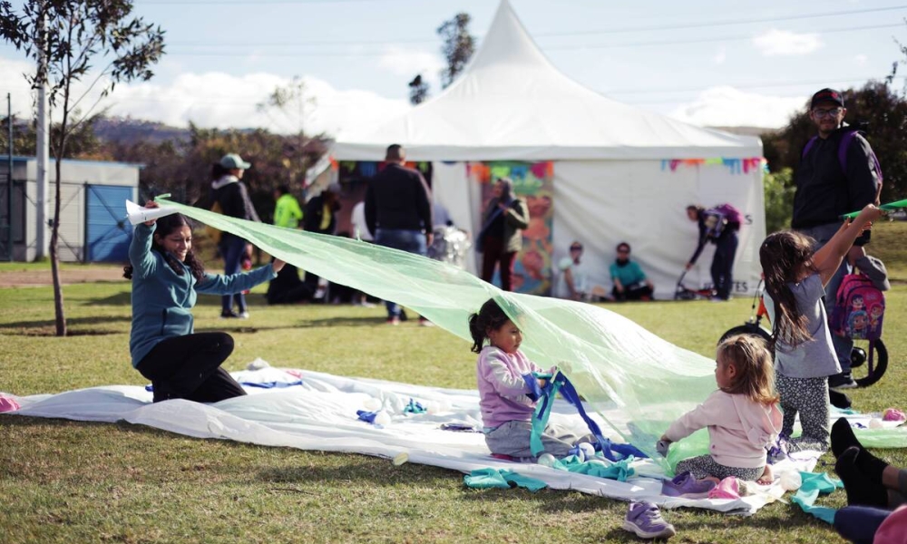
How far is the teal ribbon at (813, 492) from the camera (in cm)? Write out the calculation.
Edges: (791, 497), (835, 513)
Physical span ≈ 19.5 cm
Apparent span = sqrt((835 - 791)^2 + (513 - 497)^2) = 47 px
Focal length ≈ 930 px
Depth = focal length * physical span / apparent span = 930 * 19.5 / 47 = 385.9 cm
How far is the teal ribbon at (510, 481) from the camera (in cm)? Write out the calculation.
Edges: (463, 480), (546, 484)
Physical span ≈ 36.3 cm
Apparent span = sqrt((546 - 463)^2 + (484 - 480)^2) = 83 px
Depth = focal length * physical span / apparent span = 930 * 36.3 / 83 = 406.7 cm
